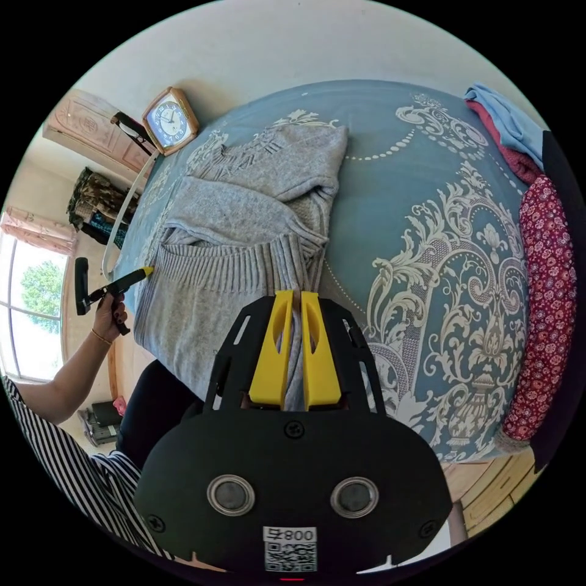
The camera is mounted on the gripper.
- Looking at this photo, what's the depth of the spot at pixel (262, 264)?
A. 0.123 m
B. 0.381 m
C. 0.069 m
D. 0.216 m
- D
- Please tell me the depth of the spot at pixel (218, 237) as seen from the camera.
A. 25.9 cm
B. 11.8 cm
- A
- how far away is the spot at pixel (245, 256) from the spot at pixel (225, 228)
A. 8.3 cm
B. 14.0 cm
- A
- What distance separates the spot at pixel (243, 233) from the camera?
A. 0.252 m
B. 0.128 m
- A
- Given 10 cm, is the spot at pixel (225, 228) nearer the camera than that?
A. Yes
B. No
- B
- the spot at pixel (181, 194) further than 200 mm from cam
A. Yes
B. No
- A
